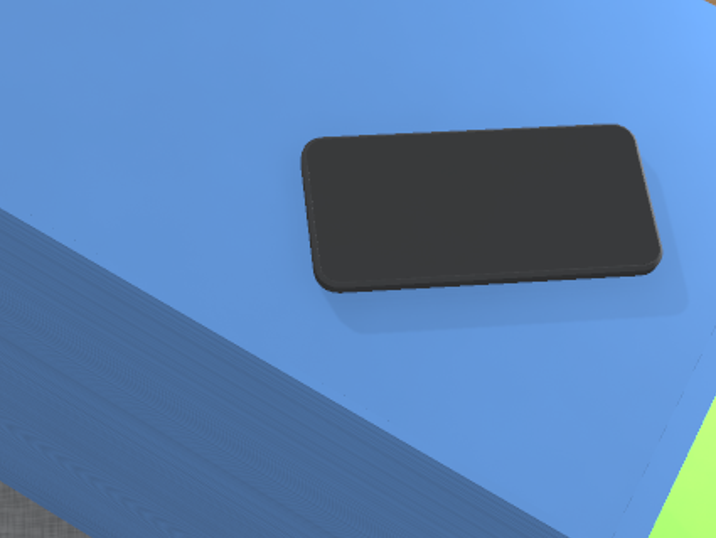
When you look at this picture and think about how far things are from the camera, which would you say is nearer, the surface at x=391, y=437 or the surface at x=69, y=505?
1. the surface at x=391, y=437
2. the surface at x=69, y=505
1
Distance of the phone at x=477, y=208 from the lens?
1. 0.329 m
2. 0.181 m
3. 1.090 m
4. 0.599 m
4
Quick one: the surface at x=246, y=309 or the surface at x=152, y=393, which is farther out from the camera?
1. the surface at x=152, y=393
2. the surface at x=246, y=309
1
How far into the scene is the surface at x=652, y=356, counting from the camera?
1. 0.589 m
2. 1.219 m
1
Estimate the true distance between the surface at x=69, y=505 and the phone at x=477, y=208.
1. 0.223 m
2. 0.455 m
2
